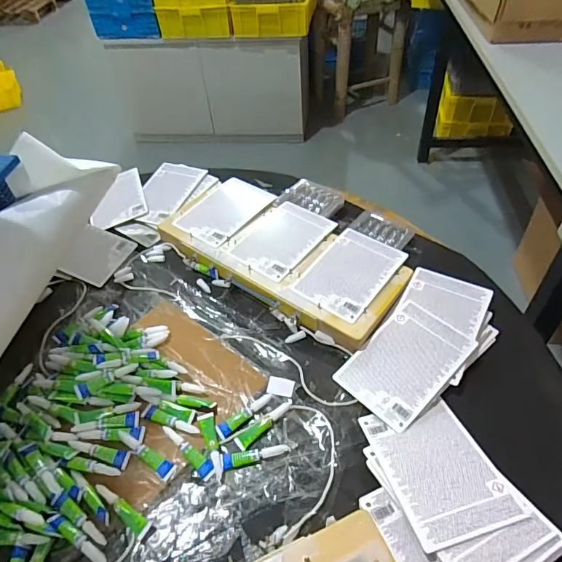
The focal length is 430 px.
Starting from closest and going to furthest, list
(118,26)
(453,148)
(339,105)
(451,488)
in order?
1. (451,488)
2. (118,26)
3. (453,148)
4. (339,105)

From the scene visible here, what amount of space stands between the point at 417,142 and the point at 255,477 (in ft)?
7.390

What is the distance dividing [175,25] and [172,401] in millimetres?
2128

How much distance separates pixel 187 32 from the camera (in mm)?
2140

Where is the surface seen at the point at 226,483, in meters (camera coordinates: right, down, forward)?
(-0.065, 0.237, 0.509)

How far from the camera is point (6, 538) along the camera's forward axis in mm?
470

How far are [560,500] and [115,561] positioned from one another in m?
0.482

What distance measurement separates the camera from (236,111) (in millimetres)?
2407

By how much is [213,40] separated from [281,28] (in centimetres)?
35.1

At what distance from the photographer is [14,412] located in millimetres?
568

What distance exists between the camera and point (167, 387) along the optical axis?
575 mm

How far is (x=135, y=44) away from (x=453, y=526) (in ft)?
8.091

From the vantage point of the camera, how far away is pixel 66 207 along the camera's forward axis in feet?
2.023

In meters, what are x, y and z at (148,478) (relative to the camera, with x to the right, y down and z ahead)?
(-0.155, 0.231, 0.507)

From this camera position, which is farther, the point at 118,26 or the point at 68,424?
the point at 118,26

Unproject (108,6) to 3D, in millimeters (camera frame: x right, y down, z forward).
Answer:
(-821, -1302, 2057)

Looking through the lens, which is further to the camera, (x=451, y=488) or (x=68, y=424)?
(x=68, y=424)

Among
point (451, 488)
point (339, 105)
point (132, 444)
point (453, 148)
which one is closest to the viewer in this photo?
point (451, 488)

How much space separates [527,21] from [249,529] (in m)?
1.570

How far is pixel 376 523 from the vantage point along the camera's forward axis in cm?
45.5

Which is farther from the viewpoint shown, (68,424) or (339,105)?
(339,105)

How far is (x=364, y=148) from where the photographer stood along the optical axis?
2.389 meters

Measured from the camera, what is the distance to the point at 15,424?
1.826 ft
